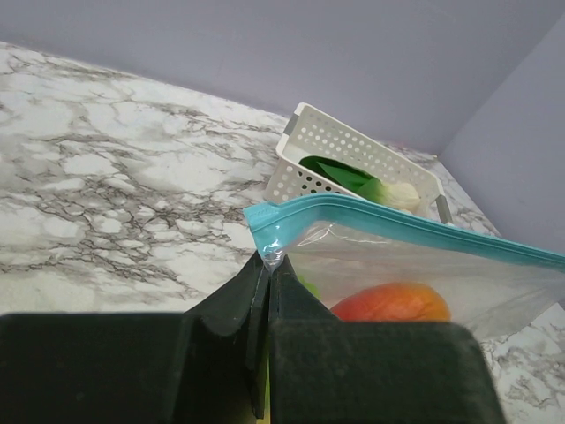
Weighing point (262, 218) against point (516, 200) for camera distance, the nearer is point (262, 218).
The scene depth at point (17, 179) is 36 cm.
Weighing point (95, 135) against point (284, 258) for camera distance, the nearer is point (284, 258).
Comparing how far point (418, 195) and point (56, 299) are from the camera, the nearer is point (56, 299).
The Euclidean distance from point (284, 258) to point (56, 299) measures 27 cm.
The straight-line distance between point (418, 195) and point (17, 179) is 61 cm.
Taking depth into account, point (95, 135) and point (262, 218) are 43 cm apart.
